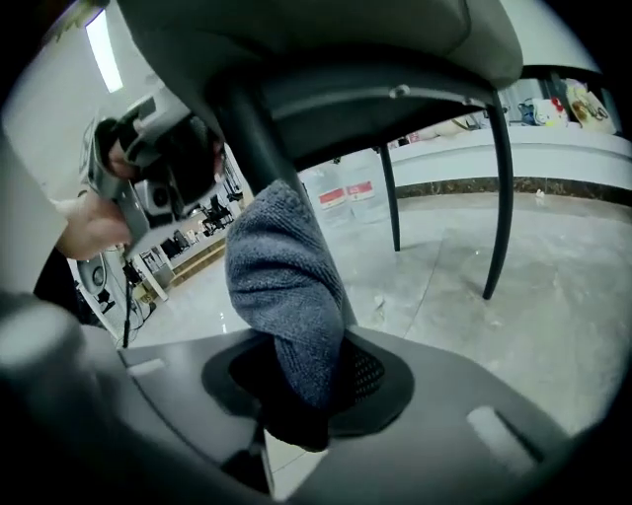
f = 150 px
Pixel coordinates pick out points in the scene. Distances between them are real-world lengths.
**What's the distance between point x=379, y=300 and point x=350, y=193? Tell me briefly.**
Going straight from point x=379, y=300 to point x=350, y=193 covers 0.715 m.

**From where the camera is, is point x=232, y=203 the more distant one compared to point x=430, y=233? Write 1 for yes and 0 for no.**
1

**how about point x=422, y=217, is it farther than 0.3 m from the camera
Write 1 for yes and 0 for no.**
1

